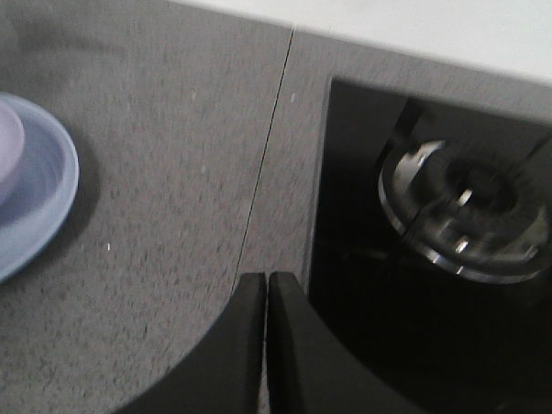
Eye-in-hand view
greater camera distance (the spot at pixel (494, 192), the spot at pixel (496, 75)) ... The spot at pixel (496, 75)
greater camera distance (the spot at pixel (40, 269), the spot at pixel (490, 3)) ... The spot at pixel (490, 3)
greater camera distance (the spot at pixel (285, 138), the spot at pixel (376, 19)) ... The spot at pixel (376, 19)
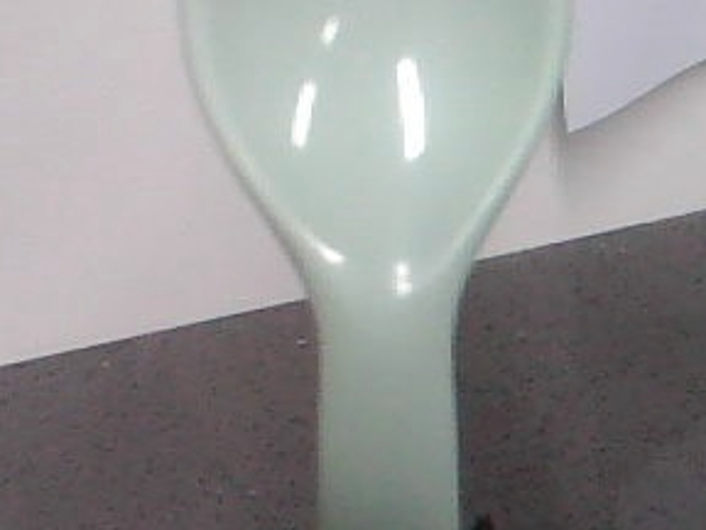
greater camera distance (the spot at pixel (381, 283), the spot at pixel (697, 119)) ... The spot at pixel (697, 119)
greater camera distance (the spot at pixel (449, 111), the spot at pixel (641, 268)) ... The spot at pixel (641, 268)
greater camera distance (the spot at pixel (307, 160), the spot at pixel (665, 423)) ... The spot at pixel (665, 423)
